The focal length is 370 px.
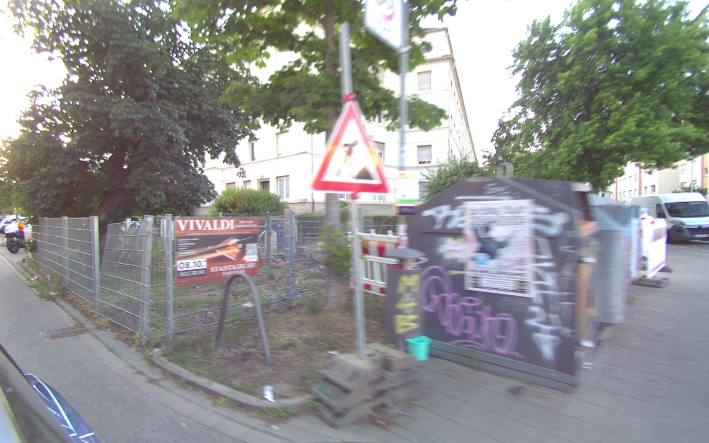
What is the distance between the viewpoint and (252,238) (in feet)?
17.4

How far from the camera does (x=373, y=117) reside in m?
2.92

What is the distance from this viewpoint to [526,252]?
3161 mm

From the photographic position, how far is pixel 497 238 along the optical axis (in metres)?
3.34

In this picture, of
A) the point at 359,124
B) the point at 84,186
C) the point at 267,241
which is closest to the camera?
the point at 359,124

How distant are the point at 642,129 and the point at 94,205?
1940 centimetres

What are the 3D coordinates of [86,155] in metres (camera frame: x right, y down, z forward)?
(-6.59, -1.58, 9.25)

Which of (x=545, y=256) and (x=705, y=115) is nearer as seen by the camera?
(x=545, y=256)

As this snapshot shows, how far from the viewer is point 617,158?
14559 millimetres

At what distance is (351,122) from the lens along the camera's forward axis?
9.50 ft

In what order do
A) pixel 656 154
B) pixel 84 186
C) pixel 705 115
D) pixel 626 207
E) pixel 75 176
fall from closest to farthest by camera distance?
pixel 626 207 < pixel 75 176 < pixel 84 186 < pixel 656 154 < pixel 705 115

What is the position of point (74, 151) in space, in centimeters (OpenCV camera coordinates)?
(-681, -166, 914)

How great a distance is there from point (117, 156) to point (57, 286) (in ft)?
13.1

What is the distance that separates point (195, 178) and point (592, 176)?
53.0 ft

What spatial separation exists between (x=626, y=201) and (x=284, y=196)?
75.1ft

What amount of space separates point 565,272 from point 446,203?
1.16m

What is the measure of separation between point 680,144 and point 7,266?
23.5 metres

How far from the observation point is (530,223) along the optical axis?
312cm

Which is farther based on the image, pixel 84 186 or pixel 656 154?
pixel 656 154

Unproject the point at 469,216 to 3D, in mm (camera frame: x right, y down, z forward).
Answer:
(1137, -37, 3471)

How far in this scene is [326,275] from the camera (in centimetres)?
792

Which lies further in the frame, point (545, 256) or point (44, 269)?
point (44, 269)

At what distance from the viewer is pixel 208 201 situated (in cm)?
936
